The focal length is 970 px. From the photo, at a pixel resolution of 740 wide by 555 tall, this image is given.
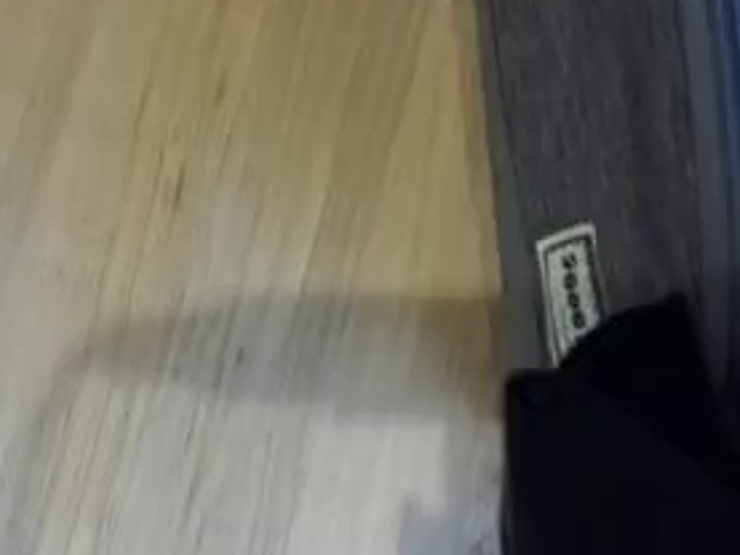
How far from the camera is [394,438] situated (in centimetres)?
26.7

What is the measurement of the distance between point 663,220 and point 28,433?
0.181 metres

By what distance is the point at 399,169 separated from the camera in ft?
0.910

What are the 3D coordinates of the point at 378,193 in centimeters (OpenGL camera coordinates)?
(0.3, 2.4, -27.7)

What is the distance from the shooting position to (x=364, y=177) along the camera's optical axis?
278 millimetres

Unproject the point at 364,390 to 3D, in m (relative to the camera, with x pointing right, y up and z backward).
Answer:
(-0.001, -0.031, -0.270)

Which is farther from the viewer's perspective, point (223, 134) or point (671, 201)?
point (223, 134)

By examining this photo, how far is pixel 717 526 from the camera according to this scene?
0.113 meters

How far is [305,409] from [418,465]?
34mm

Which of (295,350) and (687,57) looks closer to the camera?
(687,57)

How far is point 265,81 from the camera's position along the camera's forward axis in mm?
284

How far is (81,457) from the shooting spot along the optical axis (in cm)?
27.4

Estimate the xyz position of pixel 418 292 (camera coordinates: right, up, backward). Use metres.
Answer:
(0.014, -0.004, -0.272)

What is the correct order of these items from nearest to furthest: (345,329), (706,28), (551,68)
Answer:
(706,28) → (551,68) → (345,329)

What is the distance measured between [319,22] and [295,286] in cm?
7.7

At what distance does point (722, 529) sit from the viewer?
0.370ft

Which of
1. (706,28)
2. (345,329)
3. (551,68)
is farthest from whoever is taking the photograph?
(345,329)

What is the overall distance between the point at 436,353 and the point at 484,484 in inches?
1.50

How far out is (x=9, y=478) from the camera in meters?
0.276

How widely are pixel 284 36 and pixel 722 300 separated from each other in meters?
0.159

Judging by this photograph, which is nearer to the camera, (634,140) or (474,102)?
(634,140)

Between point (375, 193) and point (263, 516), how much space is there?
0.094 meters

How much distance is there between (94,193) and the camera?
28.4 cm
